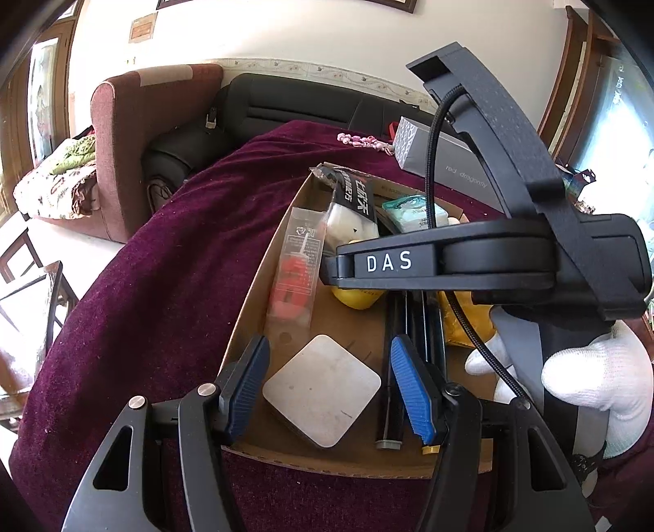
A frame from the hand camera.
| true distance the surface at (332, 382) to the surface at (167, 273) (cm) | 13.6 |
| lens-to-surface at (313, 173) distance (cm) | 23.6 |
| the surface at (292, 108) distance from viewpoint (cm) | 119.0 |
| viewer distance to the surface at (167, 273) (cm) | 15.5 |
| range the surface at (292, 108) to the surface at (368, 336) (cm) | 144.6 |
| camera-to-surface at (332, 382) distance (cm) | 11.3 |
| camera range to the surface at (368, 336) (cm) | 16.4 |
